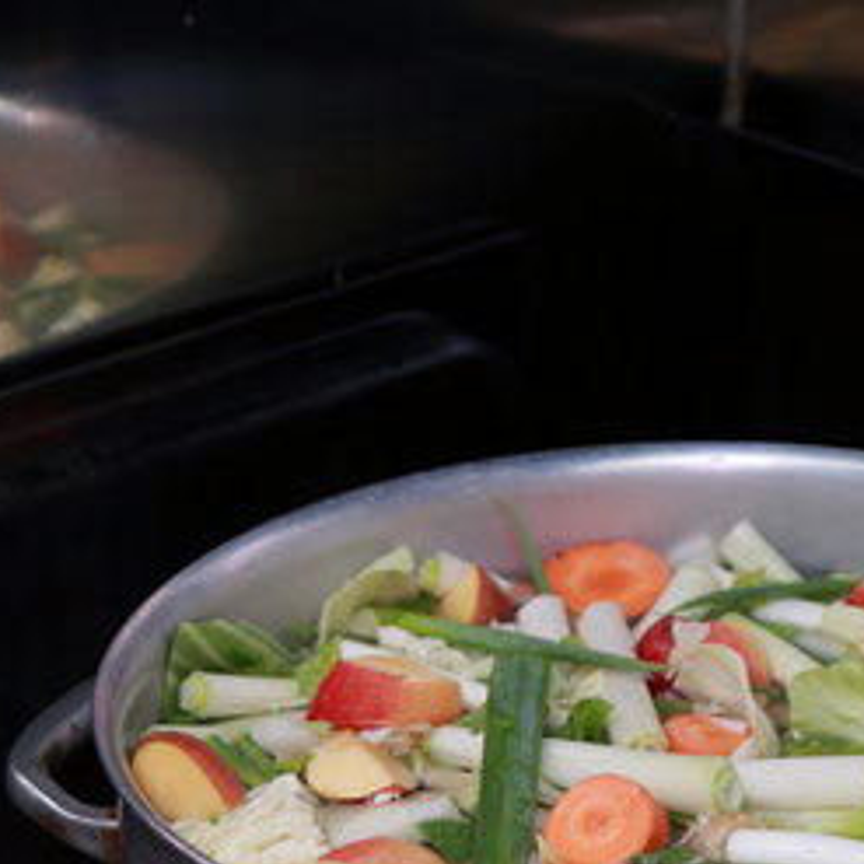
How long is the sliced white vegetable at x=599, y=757 physically?
0.11 m
camera to the apple slice with red skin at x=386, y=694 distance pls
1.33 m
